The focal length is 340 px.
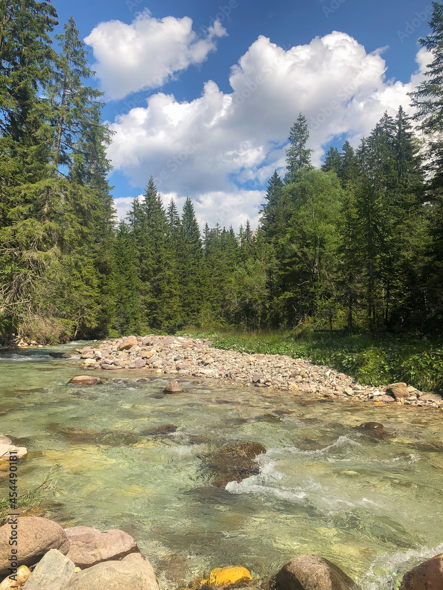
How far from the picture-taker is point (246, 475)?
448 centimetres

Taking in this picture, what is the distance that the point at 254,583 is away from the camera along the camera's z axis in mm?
2621

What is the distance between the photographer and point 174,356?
15391mm

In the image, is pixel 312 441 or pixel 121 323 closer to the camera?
pixel 312 441

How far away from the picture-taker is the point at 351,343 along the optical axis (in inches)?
510

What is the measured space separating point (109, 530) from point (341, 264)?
45.7 ft

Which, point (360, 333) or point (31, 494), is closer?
point (31, 494)

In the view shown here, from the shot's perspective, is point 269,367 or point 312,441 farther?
point 269,367

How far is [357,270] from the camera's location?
45.2 feet

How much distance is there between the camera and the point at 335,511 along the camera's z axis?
3.67m

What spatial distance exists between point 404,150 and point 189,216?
3884 cm

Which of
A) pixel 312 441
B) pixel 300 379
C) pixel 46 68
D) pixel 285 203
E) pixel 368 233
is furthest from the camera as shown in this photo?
pixel 285 203

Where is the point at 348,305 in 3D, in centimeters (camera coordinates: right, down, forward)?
(573, 49, 1525)

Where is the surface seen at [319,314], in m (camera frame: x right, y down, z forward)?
(5.66, 1.11, 19.50)

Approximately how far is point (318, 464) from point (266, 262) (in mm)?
24380

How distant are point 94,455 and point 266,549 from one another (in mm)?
2958

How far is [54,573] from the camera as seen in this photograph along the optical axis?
7.57 ft

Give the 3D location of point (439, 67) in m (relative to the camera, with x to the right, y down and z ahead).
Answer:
(11.32, -11.81, 17.56)

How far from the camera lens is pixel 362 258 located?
13250 mm

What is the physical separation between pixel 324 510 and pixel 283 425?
9.93ft

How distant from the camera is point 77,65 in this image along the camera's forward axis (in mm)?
21547

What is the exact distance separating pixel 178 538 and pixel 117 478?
4.74 feet

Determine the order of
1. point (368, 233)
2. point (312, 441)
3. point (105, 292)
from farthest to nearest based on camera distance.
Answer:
point (105, 292) > point (368, 233) > point (312, 441)
